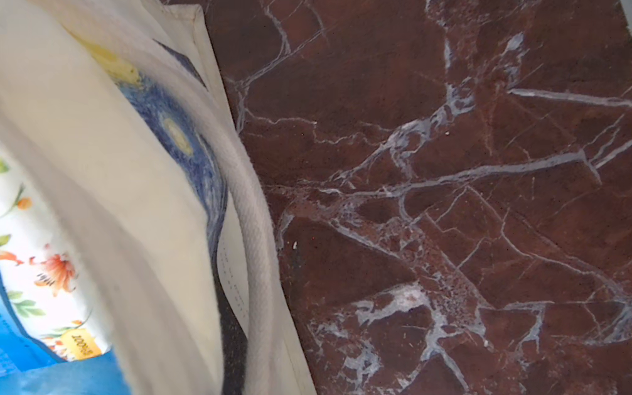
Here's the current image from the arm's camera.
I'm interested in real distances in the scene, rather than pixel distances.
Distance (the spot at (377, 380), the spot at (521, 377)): 9.4 centimetres
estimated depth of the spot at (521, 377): 35.0 centimetres
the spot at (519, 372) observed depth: 35.0 centimetres
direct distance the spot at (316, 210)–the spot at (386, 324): 9.4 centimetres
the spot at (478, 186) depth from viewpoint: 35.2 centimetres
